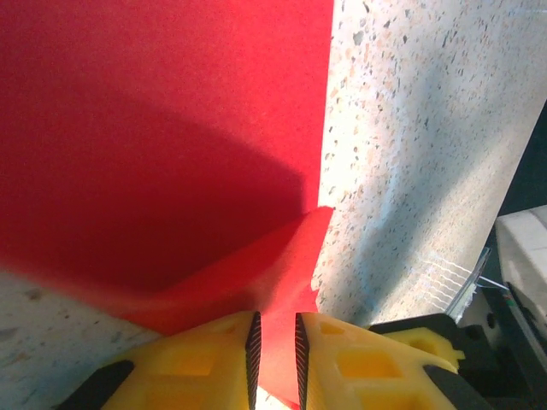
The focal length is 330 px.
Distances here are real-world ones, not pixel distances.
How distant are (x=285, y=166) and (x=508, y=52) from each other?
0.659 feet

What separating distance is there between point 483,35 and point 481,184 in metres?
0.18

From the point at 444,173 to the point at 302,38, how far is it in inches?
6.11

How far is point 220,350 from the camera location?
0.07 m

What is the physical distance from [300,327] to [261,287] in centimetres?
1.6

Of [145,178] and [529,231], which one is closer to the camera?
[145,178]

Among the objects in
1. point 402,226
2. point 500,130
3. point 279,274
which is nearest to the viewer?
point 279,274

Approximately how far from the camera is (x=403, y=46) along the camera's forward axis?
0.10 m

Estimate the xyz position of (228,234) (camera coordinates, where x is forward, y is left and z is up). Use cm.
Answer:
(7.7, 1.0, -0.7)

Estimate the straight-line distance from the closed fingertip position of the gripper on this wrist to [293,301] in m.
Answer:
0.02

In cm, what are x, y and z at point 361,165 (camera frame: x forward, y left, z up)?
(11.4, -3.0, 1.3)

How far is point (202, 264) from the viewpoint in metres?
0.07

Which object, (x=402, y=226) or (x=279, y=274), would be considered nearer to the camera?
(x=279, y=274)

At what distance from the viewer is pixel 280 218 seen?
0.292 ft

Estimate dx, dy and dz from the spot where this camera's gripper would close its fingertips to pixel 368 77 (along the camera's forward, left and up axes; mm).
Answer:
(4, -27, 71)

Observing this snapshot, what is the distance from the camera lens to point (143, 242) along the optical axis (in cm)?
6.1

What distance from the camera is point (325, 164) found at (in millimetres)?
97

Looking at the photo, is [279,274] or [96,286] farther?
[279,274]

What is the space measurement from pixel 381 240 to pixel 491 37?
0.384ft

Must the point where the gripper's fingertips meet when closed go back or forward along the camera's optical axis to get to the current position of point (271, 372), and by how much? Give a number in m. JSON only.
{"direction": "forward", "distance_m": 0.024}

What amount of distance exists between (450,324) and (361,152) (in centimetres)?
9.3

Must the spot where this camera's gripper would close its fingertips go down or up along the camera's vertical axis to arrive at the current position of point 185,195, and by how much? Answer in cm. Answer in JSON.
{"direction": "up", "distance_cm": 3.6}

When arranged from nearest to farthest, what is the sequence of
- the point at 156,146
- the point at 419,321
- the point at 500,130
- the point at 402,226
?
the point at 156,146, the point at 419,321, the point at 402,226, the point at 500,130

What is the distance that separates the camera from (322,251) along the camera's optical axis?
11.5cm

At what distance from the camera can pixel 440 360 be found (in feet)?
0.21

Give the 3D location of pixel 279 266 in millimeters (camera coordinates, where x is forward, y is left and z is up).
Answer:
(95, -2, -18)

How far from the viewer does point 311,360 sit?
6.6 centimetres
